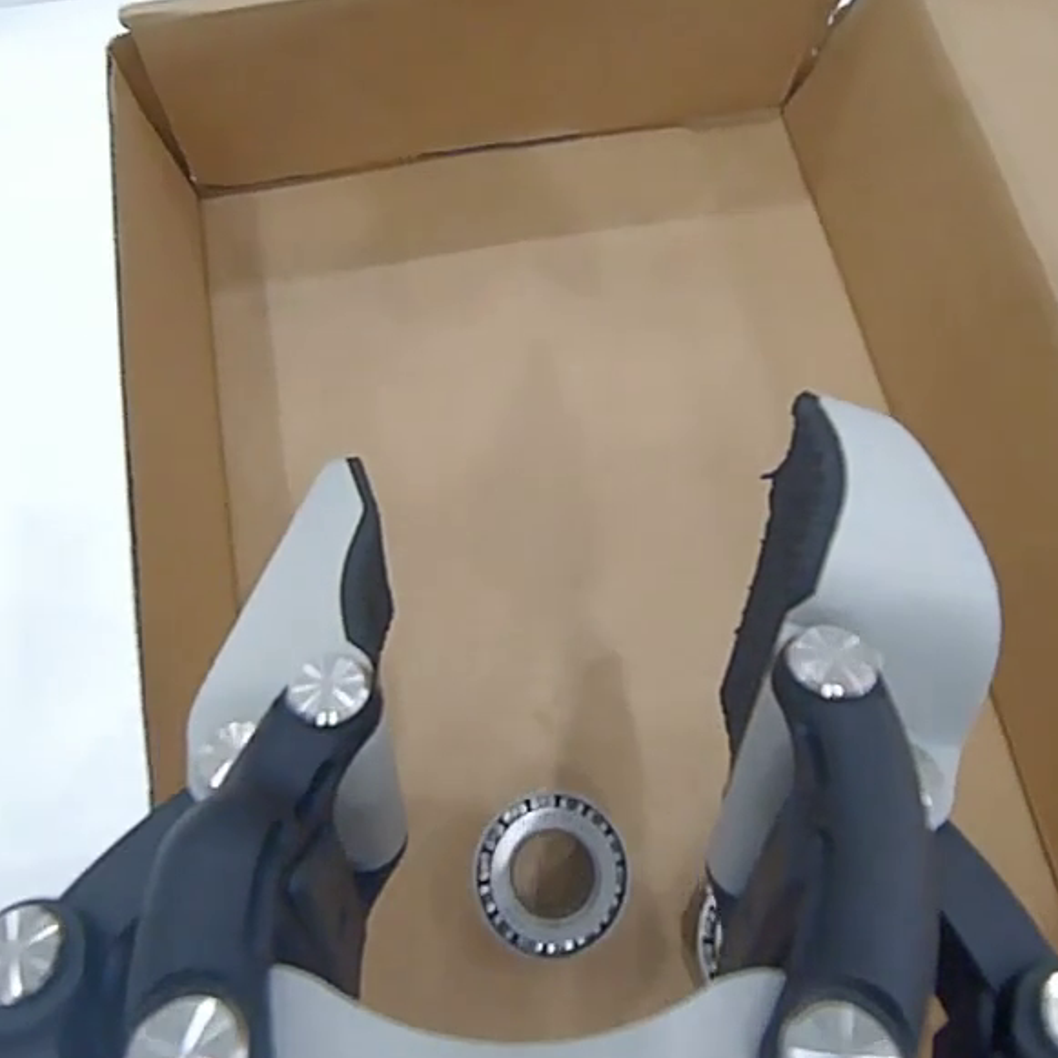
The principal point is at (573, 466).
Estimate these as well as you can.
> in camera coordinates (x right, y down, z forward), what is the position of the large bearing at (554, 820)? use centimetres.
-0.1, 8.8, 20.9
